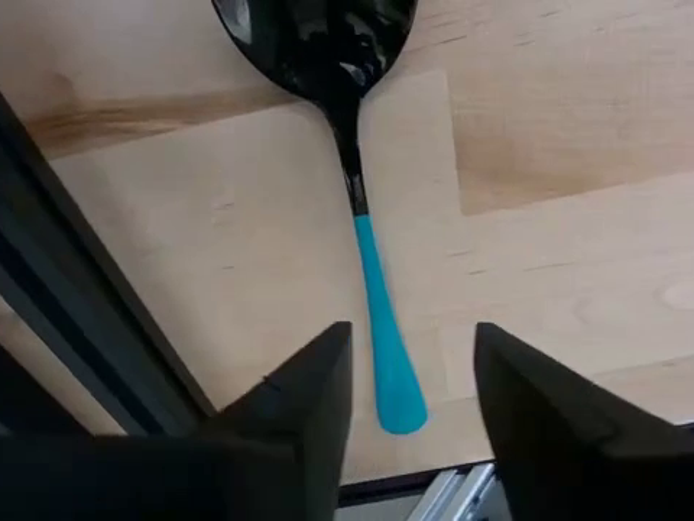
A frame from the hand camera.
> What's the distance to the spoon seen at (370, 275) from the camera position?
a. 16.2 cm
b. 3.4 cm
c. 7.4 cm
a
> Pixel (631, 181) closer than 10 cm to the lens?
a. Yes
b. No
b
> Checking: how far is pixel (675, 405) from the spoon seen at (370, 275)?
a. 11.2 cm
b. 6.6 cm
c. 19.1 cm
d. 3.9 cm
c
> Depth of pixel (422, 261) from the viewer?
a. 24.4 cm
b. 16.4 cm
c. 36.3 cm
b
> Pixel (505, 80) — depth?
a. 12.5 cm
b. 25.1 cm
a
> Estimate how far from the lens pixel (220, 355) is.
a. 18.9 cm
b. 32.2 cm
a
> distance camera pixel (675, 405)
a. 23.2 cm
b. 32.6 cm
a
